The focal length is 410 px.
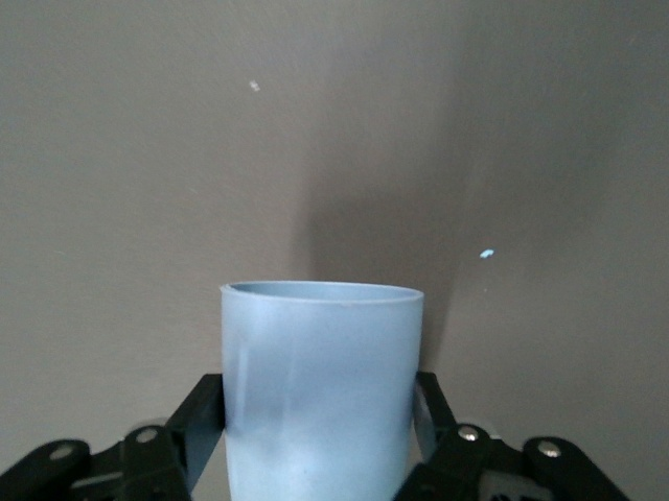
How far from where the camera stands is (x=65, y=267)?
22.8 centimetres

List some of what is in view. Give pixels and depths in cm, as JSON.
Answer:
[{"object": "cup", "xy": [321, 386], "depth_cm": 12.6}]

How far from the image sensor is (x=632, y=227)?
0.225 m

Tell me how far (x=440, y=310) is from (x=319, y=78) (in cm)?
14.4

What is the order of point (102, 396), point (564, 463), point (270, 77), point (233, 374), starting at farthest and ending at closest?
1. point (102, 396)
2. point (270, 77)
3. point (233, 374)
4. point (564, 463)

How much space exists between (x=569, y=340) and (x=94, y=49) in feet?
1.015

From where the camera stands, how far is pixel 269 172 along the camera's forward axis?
0.221 metres

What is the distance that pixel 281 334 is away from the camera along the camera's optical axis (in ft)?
0.406

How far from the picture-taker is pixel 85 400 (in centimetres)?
23.8

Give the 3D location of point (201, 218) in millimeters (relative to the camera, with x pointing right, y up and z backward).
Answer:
(-76, 19, -224)

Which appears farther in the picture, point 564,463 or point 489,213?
point 489,213

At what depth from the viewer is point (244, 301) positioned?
0.129 meters

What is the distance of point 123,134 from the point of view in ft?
0.718

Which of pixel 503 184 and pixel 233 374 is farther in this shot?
pixel 503 184

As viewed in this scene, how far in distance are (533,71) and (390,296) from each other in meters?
0.144

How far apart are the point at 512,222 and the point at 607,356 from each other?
0.324 ft

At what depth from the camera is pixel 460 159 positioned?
8.67 inches

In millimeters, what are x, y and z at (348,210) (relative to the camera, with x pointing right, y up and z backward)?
(6, 23, -224)
